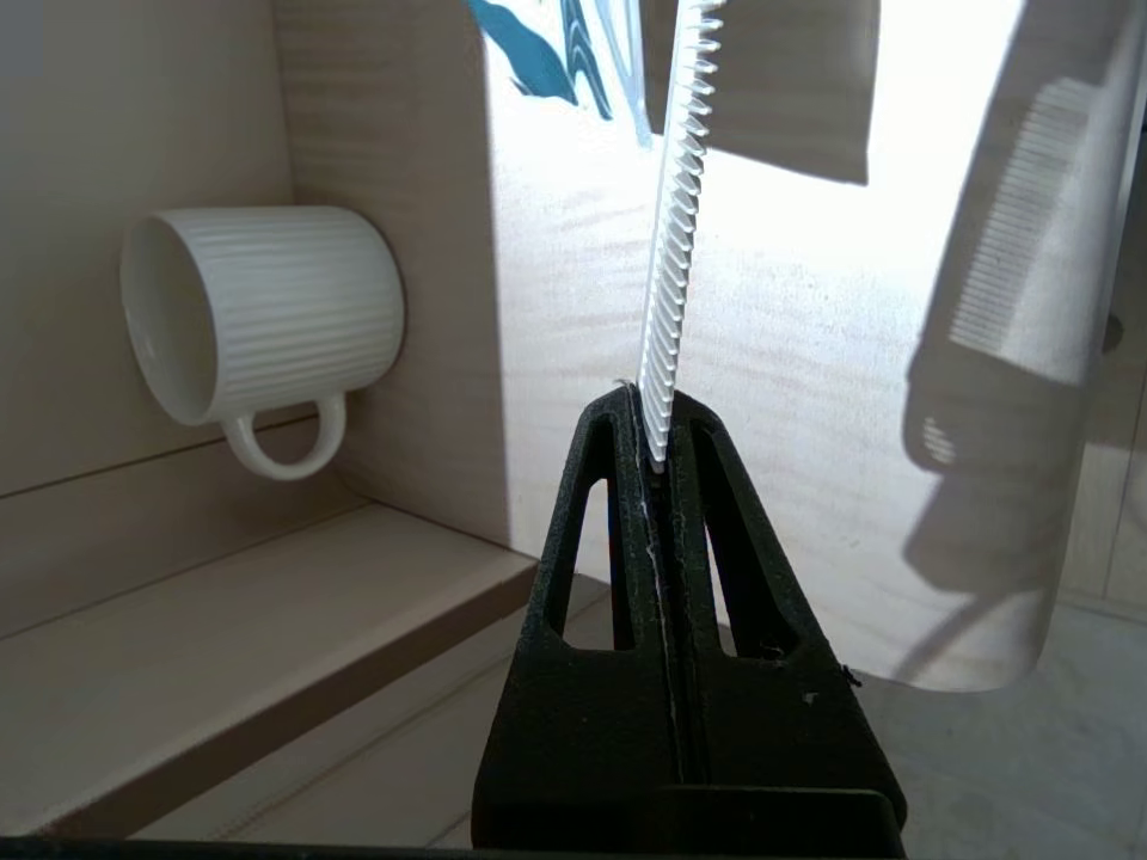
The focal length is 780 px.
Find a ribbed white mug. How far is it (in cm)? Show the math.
Position in the image: (262, 288)
Opposite edges: (260, 207), (266, 476)
Span in pixels = sqrt((266 - 260)**2 + (476 - 207)**2) = 269 px
Physical span ~ 11.9 cm
Depth = focal length * physical span / span in pixels = 780 * 11.9 / 269 = 34.5 cm
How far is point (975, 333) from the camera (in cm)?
22.4
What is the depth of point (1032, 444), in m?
0.228
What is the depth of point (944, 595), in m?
0.246
